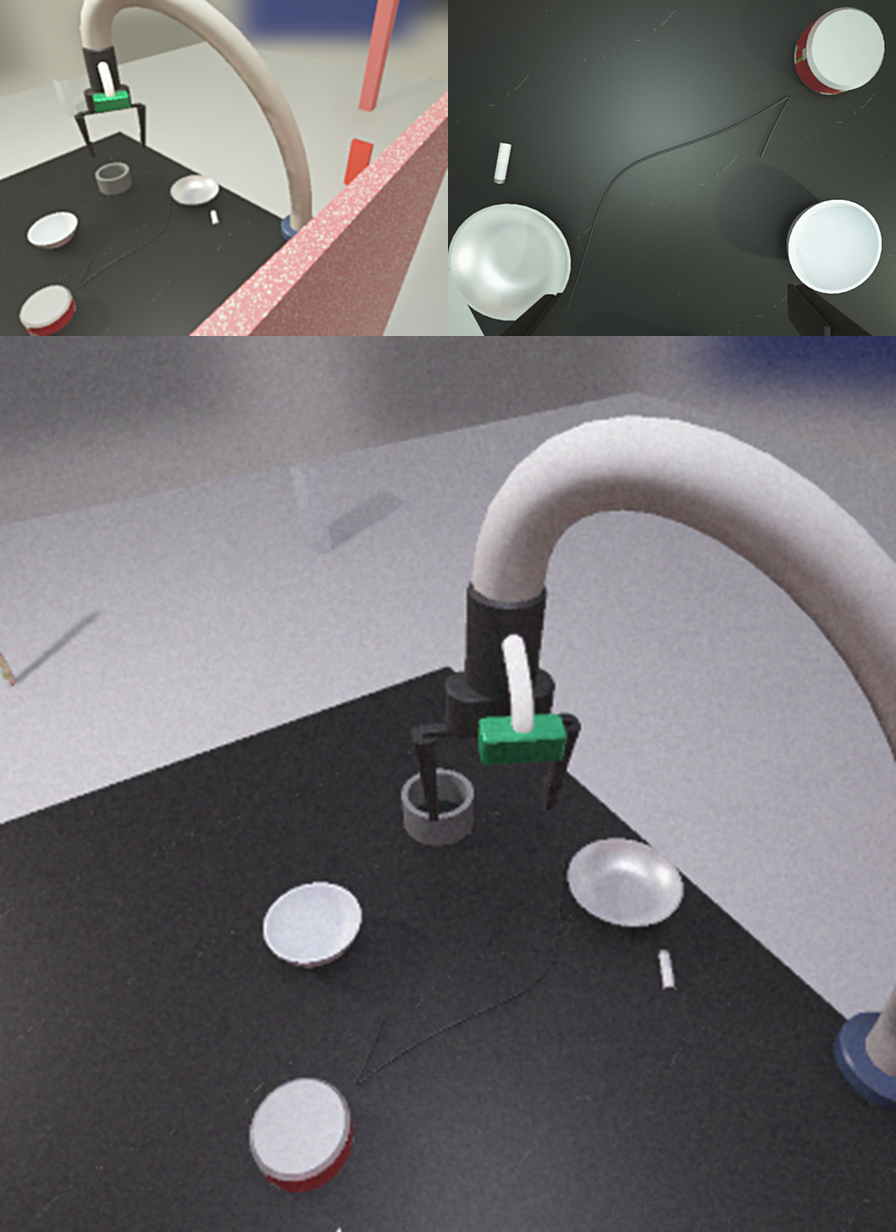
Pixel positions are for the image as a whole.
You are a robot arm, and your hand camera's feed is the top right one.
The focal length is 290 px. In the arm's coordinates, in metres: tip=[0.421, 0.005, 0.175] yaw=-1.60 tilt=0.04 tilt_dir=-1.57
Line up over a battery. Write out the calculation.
Battery: pixel (502, 163)
Going straight down, the gripper lands at: (664, 203)
Gap right in the image: about -0.177 m
Gap up in the image: about 0.053 m
Image right, in the arm's axes = (cos(yaw), sin(yaw)) = (cos(-1.60), sin(-1.60)) = (-0.029, -1.000)
Image up, in the arm's axes = (-sin(yaw), cos(yaw)) = (1.000, -0.029)
Move = gap right * image right + gap up * image up = -0.177 * (-0.029, -1.000) + 0.053 * (1.000, -0.029) = (0.058, 0.175) m
New position = tip + move = (0.421, 0.005) + (0.058, 0.175) = (0.479, 0.180) m
Distance to move = sqrt(0.058^2 + 0.175^2) = 0.184 m
Lined up before moving (within 0.02 m)? 0.184 >= 0.02, so no
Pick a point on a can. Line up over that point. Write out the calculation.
Can: pixel (839, 51)
Going straight down, the gripper lands at: (664, 203)
Gap right in the image: about 0.186 m
Gap up in the image: about 0.160 m
Image right, in the arm's axes = (cos(yaw), sin(yaw)) = (cos(-1.60), sin(-1.60)) = (-0.029, -1.000)
Image up, in the arm's axes = (-sin(yaw), cos(yaw)) = (1.000, -0.029)
Move = gap right * image right + gap up * image up = 0.186 * (-0.029, -1.000) + 0.160 * (1.000, -0.029) = (0.155, -0.191) m
New position = tip + move = (0.421, 0.005) + (0.155, -0.191) = (0.576, -0.186) m
Distance to move = sqrt(0.155^2 + (-0.191)^2) = 0.246 m
Lined up before moving (within 0.02 m)? 0.246 >= 0.02, so no
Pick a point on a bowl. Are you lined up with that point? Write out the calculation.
Bowl: pixel (507, 260)
Going straight down, the gripper lands at: (664, 203)
Gap right in the image: about -0.182 m
Gap up in the image: about -0.058 m
Image right, in the arm's axes = (cos(yaw), sin(yaw)) = (cos(-1.60), sin(-1.60)) = (-0.029, -1.000)
Image up, in the arm's axes = (-sin(yaw), cos(yaw)) = (1.000, -0.029)
Move = gap right * image right + gap up * image up = -0.182 * (-0.029, -1.000) + (-0.058) * (1.000, -0.029) = (-0.053, 0.184) m
New position = tip + move = (0.421, 0.005) + (-0.053, 0.184) = (0.368, 0.189) m
Distance to move = sqrt((-0.053)^2 + 0.184^2) = 0.191 m
Lined up (within 0.02 m)? 0.191 >= 0.02, so no
